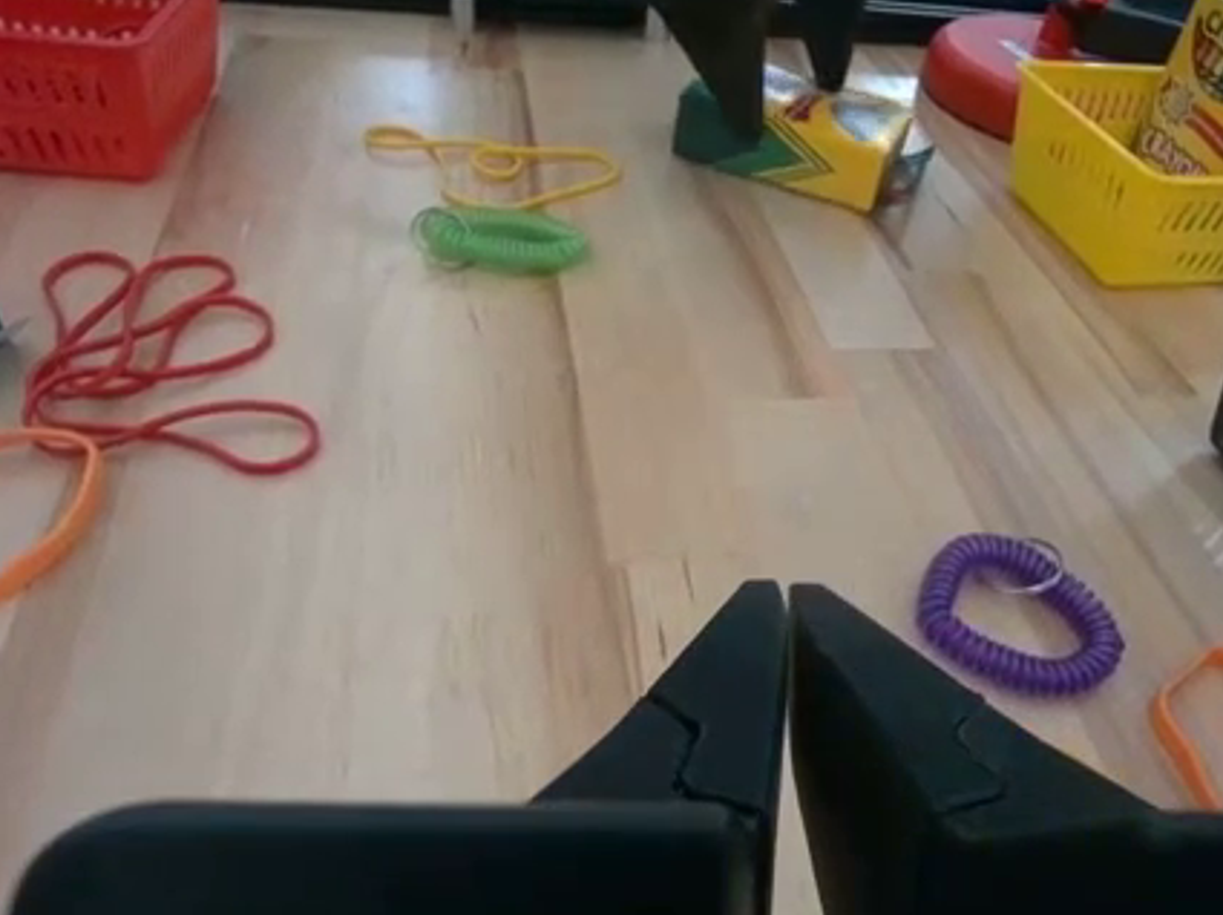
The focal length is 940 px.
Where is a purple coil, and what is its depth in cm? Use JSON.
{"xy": [1046, 677], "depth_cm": 23.6}
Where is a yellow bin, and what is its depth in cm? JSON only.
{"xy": [1161, 231], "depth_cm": 37.2}
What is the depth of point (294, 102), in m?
0.42
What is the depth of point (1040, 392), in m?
0.34
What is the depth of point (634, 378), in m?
0.31
